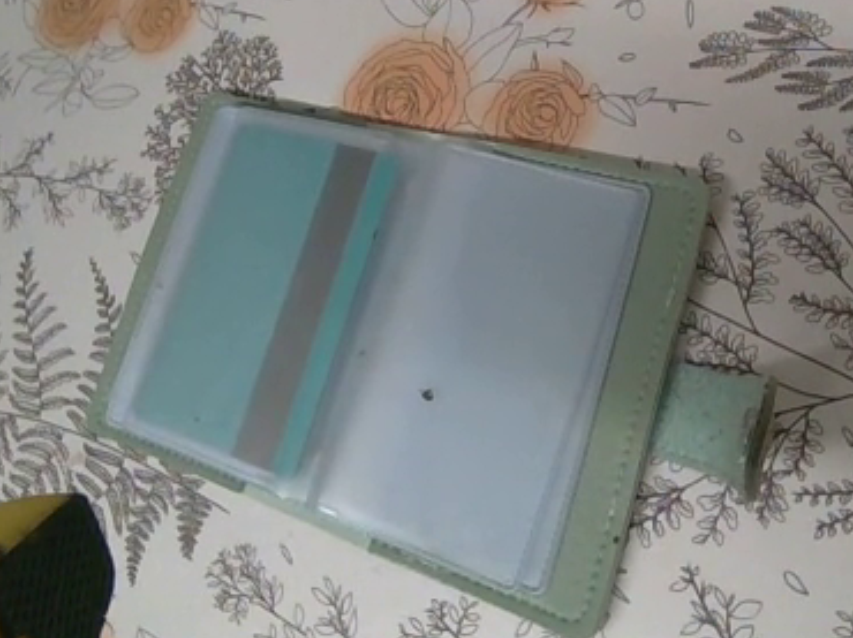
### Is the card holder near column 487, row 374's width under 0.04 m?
no

